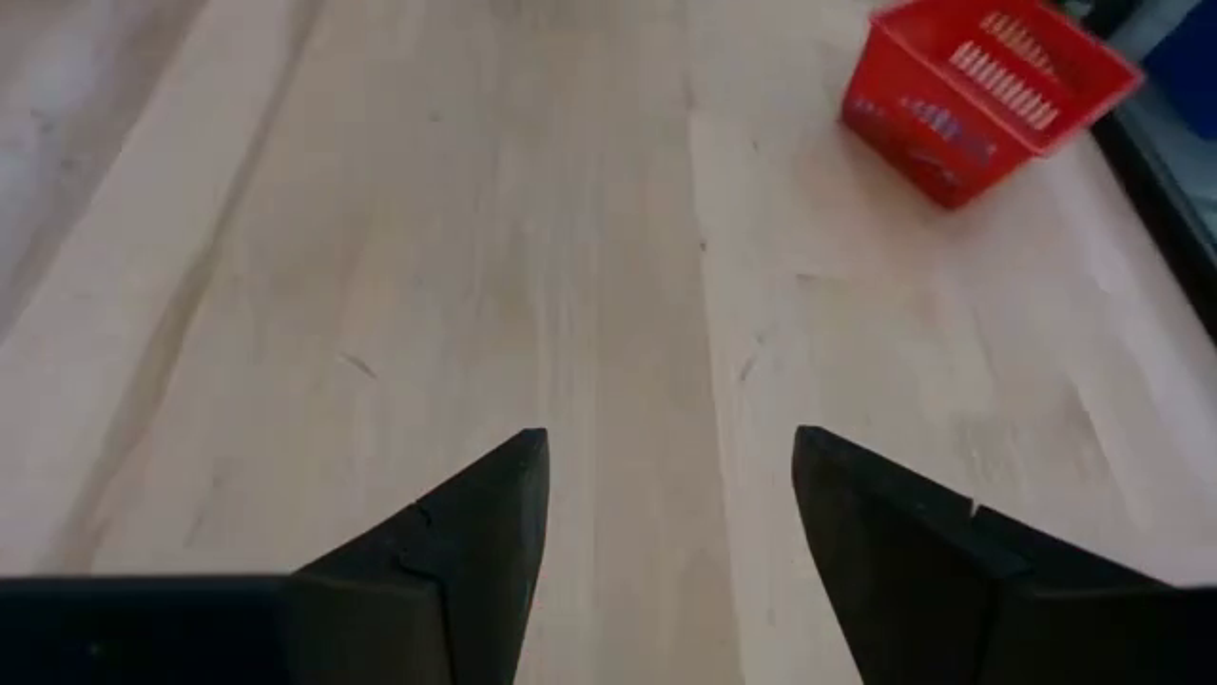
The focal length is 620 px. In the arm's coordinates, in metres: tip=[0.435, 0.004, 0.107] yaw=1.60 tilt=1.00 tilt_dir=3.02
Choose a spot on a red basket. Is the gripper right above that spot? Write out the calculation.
Red basket: pixel (985, 77)
Going straight down, the gripper lands at: (569, 594)
Gap right in the picture ≈ 0.241 m
Gap up in the picture ≈ 0.309 m
Picture right, in the arm's axes = (cos(yaw), sin(yaw)) = (cos(1.60), sin(1.60)) = (-0.029, 1.000)
Picture up, in the arm's axes = (-sin(yaw), cos(yaw)) = (-1.000, -0.029)
Move = gap right × picture right + gap up × picture up = 0.241 × (-0.029, 1.000) + 0.309 × (-1.000, -0.029) = (-0.316, 0.232) m
Goal = tip + move = (0.435, 0.004) + (-0.316, 0.232) = (0.119, 0.236) m
Distance to move = √((-0.316)² + 0.232²) = 0.392 m
Lined up (within 0.02 m)? 0.392 ≥ 0.02, so no
